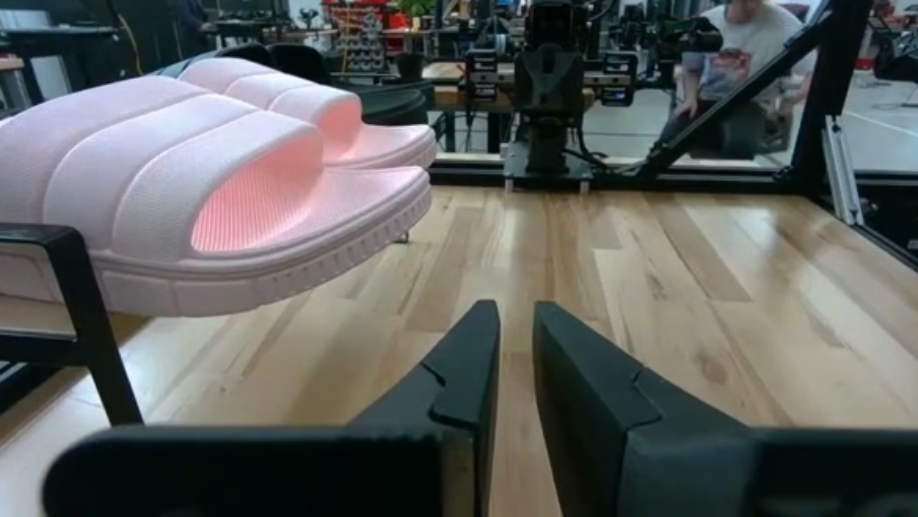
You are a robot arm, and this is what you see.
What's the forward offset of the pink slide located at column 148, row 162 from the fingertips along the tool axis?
2.4 inches
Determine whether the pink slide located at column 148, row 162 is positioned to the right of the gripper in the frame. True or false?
false
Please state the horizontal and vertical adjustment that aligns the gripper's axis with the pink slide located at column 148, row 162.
left by 4.5 inches, up by 0.9 inches
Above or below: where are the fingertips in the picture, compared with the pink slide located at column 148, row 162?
below
